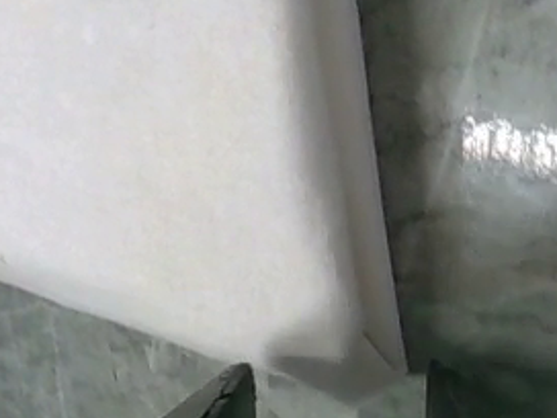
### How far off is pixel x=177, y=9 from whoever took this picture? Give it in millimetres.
143mm

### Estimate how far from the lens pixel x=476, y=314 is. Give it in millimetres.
135mm

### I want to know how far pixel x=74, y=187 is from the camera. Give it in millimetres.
188mm

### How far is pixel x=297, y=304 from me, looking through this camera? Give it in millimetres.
143mm

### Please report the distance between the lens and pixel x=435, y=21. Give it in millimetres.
124mm

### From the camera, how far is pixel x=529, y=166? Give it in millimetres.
119mm

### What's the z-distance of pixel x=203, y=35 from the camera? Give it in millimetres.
139mm

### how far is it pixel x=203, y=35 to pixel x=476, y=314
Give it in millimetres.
66mm

